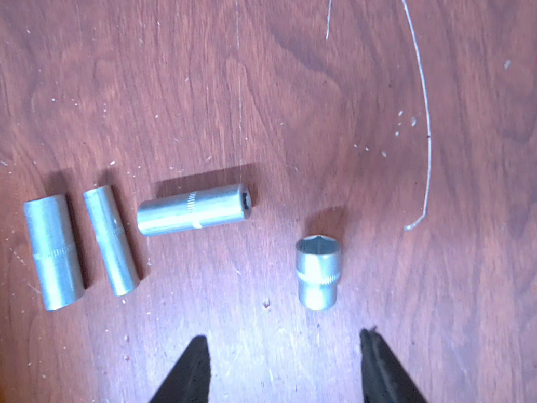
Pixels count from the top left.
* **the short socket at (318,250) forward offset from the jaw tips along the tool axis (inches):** 1.7
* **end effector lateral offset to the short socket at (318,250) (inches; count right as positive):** +0.3
